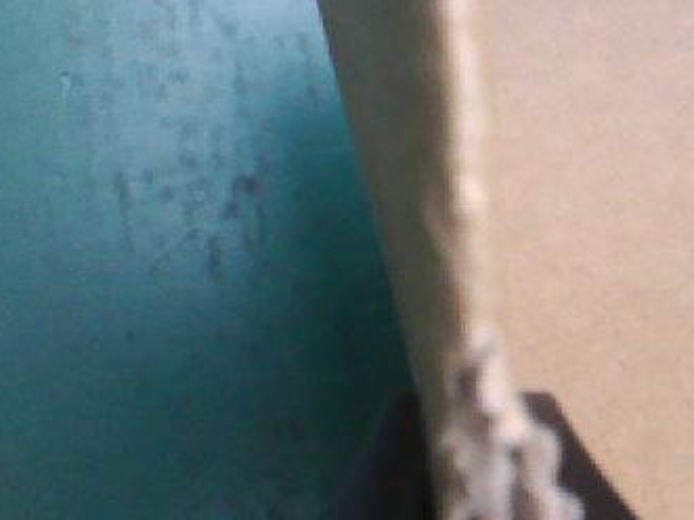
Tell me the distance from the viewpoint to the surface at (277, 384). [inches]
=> 9.6 in
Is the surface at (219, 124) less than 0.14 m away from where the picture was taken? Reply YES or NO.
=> NO
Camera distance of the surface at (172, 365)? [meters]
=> 0.243 m
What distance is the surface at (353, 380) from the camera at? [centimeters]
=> 24.7 cm
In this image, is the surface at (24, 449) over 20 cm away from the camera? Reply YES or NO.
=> YES
